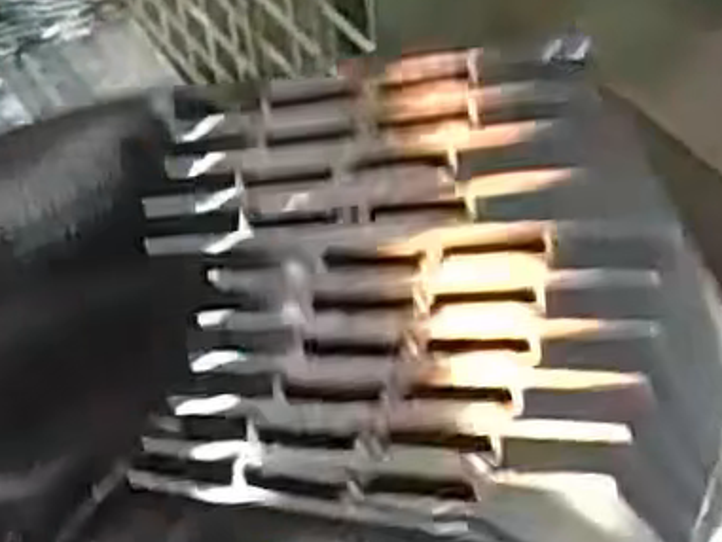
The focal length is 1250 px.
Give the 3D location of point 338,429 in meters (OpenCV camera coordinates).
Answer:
(-0.004, 0.027, 0.209)

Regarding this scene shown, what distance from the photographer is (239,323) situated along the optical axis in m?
0.224

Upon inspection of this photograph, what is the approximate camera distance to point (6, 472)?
0.222m

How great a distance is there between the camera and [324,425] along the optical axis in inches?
8.26

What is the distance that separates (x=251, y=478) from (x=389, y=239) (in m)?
0.048

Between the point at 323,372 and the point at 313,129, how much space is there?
0.047m

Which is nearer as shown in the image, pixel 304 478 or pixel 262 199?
pixel 304 478

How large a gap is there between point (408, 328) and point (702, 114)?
378 mm

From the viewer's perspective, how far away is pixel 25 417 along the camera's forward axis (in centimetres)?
22.7

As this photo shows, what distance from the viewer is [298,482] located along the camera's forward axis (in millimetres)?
207

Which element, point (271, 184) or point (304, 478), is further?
point (271, 184)

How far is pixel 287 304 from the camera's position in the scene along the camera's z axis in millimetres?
222

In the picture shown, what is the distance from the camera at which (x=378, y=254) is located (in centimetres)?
21.8

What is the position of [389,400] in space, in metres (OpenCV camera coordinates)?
(0.005, 0.022, 0.209)

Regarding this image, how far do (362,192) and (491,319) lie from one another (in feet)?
0.111

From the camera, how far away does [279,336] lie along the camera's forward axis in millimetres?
221

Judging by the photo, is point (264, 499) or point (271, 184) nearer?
point (264, 499)

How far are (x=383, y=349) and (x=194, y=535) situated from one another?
47mm

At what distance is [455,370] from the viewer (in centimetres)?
20.8

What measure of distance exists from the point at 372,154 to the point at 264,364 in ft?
0.138

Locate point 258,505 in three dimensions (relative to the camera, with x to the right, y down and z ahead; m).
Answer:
(-0.017, 0.039, 0.208)
